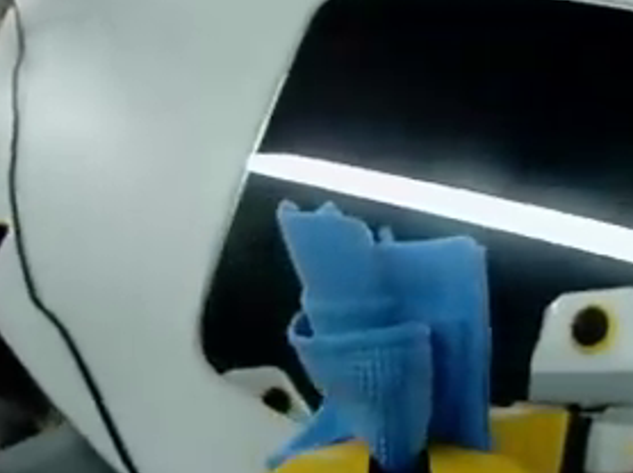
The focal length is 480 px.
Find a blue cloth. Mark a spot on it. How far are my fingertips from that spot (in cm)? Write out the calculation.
Where the fingertips would meet: at (416, 425), depth ≈ 12.8 cm
Blue cloth: at (388, 330), depth ≈ 9.7 cm
Ahead = object depth − fingertip depth = 9.7 − 12.8 = -3.1 cm
Right of the fingertips ≈ -0.9 cm
Down from the fingertips ≈ -3.5 cm
Straight-line distance = √(ahead² + right² + down²) = √((-3.1)² + (-0.9)² + (-3.5)²) = 4.8 cm
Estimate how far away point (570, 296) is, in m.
0.122
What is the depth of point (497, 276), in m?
0.134
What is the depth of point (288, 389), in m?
0.156
